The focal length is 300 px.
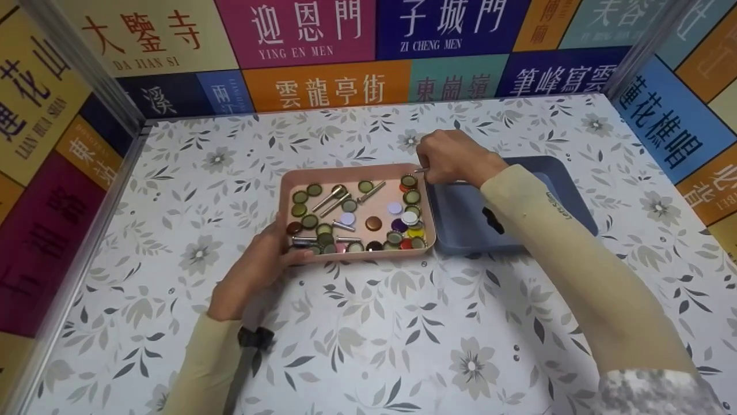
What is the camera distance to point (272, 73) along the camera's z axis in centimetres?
69.8

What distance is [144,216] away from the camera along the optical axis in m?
0.583

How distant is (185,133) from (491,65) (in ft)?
2.409

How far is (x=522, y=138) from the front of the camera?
669 mm

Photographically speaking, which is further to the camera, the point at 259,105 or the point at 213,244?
the point at 259,105

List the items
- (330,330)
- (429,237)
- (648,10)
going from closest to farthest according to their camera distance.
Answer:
(330,330)
(429,237)
(648,10)

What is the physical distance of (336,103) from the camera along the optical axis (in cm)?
76.5

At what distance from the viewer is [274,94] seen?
2.437 ft

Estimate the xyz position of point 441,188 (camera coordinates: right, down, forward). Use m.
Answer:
(0.157, -0.047, 0.594)

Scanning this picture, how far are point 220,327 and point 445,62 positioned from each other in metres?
0.697

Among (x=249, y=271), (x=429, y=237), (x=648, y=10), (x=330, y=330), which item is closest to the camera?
(x=249, y=271)

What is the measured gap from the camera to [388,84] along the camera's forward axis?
74.0 cm

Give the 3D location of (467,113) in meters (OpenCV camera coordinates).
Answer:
(0.252, -0.235, 0.717)

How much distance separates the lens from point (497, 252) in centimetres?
52.4

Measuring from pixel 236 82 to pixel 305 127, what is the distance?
0.194 metres

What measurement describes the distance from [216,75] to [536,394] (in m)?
0.845

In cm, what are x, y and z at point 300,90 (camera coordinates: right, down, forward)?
(-14.8, -29.3, 73.3)

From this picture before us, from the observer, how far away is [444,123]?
0.698 meters

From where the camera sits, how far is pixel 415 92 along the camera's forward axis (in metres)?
0.753

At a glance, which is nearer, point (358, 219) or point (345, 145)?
point (358, 219)

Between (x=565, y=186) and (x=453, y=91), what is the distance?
0.356 metres

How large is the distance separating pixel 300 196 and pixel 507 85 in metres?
0.587
